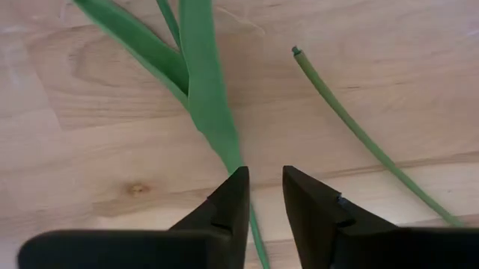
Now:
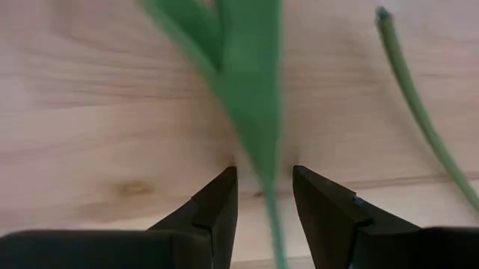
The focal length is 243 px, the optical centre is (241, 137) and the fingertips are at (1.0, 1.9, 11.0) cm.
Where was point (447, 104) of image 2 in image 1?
[370, 110]
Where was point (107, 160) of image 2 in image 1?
[113, 166]
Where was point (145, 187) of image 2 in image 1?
[145, 186]
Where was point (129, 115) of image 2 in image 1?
[128, 131]
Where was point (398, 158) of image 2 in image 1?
[339, 154]
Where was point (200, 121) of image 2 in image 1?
[183, 132]
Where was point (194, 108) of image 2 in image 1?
[177, 123]
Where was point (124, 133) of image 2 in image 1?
[126, 144]
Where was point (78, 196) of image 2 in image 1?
[91, 196]
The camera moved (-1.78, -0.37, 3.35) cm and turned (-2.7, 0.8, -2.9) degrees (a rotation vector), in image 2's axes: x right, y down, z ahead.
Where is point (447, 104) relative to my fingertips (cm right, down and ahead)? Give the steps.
Same point in image 1: (370, 110)
Lens distortion: small
Without the rotation = (370, 110) rotated by (2.7, -0.8, 2.9) degrees = (368, 105)
Parallax in x = 368 - 447 = -79 px
Pixels from centre = 368 - 241 = 127 px
Depth = (focal length × move right - pixels from centre × move ahead) / parallax = (243 × (-1.78) - 127 × 3.35) / (-79) = (-432.54 - 425.45) / (-79) = -857.99 / (-79) = 10.9 cm
Right of the camera ≈ 9.4 cm
Down from the camera ≈ -1.5 cm
Offset = (right, down, depth) - fingertips = (9.4, -1.5, 10.9) - (1.0, 1.9, 11.0) = (8.4, -3.4, -0.1) cm
Is that point where the fingertips would close? no
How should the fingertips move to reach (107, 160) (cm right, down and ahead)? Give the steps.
Same point in image 1: (113, 166)
Lens distortion: small
Without the rotation = (113, 166) rotated by (2.7, -0.8, 2.9) degrees = (108, 148)
Parallax in y = 148 - 160 = -12 px
Pixels from centre = 148 - 137 = 11 px
Depth = (focal length × move down - pixels from centre × move ahead) / parallax = (243 × (-0.37) - 11 × 3.35) / (-12) = (-89.91 - 36.85) / (-12) = -126.76 / (-12) = 10.6 cm
Right of the camera = (x - centre x) × depth / focal length = (107 - 241) × 10.6 / 243 = -5.8 cm
Down from the camera = (y - centre y) × depth / focal length = (160 - 137) × 10.6 / 243 = 1.0 cm
Offset = (right, down, depth) - fingertips = (-5.8, 1.0, 10.6) - (1.0, 1.9, 11.0) = (-6.8, -0.9, -0.4) cm
Is that point where the fingertips would close? no
